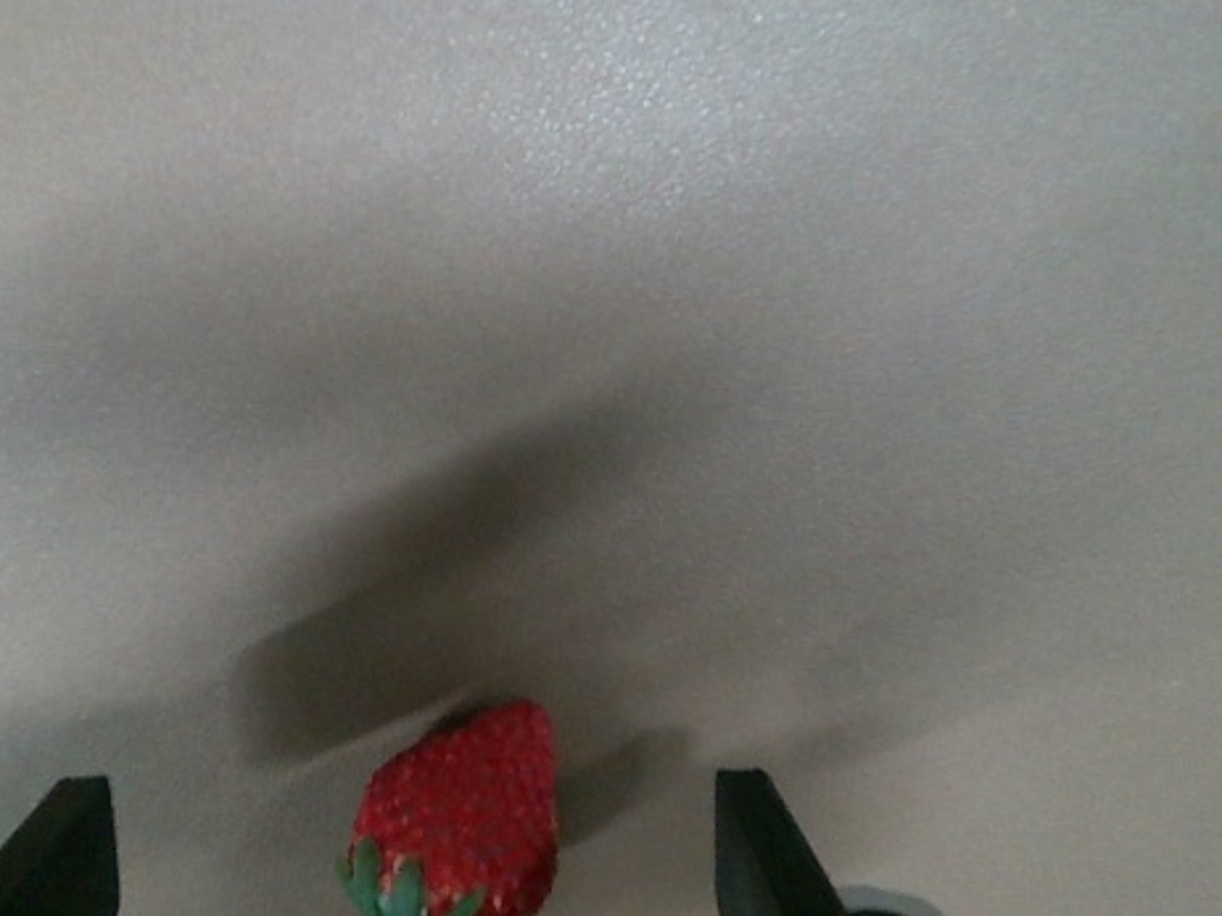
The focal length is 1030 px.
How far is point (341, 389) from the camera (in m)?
0.156
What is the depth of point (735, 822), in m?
0.134
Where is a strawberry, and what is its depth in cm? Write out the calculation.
Location: (452, 861)
Opposite edges: (354, 835), (555, 835)
Apparent size = 555 - 354 = 201 px
Real size ≈ 3.0 cm
Depth = focal length × real size / apparent size = 1030 × 3.0 / 201 = 15.4 cm
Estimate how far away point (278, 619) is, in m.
0.164
